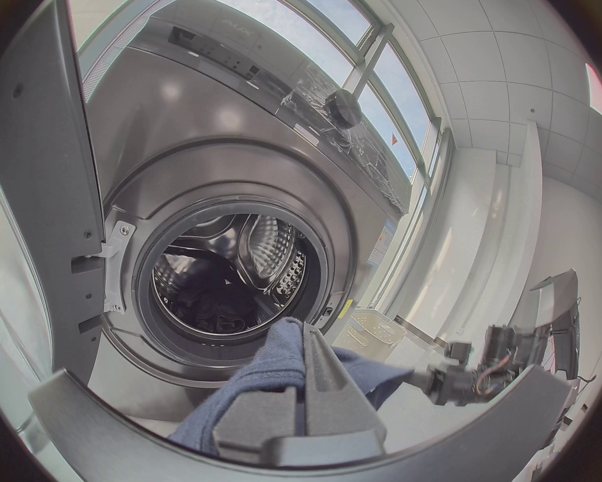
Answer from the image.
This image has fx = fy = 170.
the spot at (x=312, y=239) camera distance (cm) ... 27.1
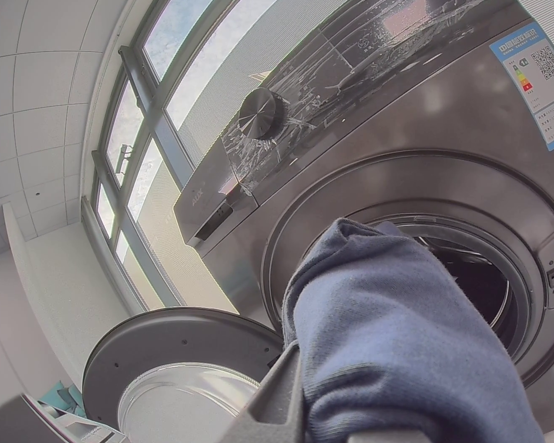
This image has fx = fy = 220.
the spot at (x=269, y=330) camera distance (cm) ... 34.2
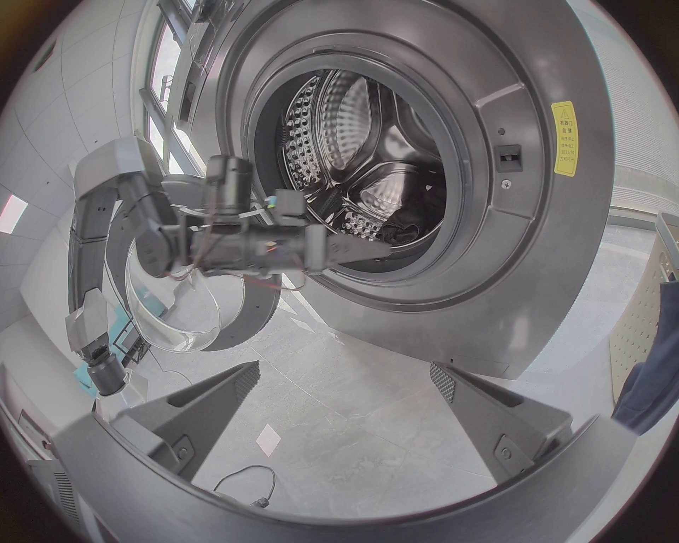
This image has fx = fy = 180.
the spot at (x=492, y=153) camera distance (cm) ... 10.0
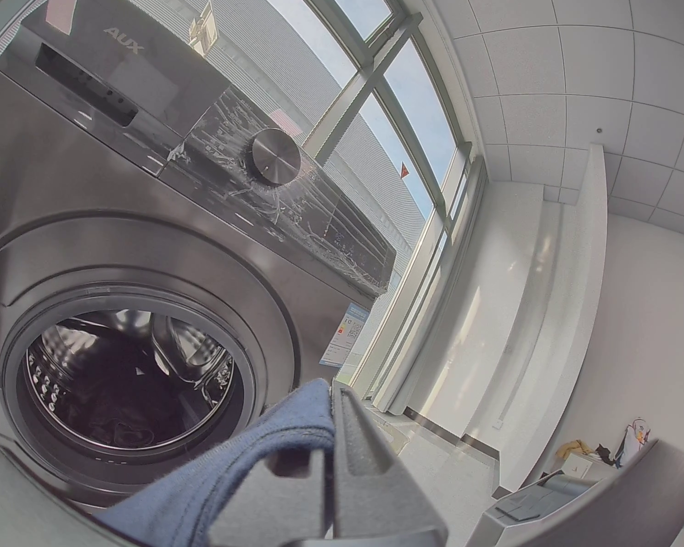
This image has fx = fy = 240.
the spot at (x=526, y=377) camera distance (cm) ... 190.5
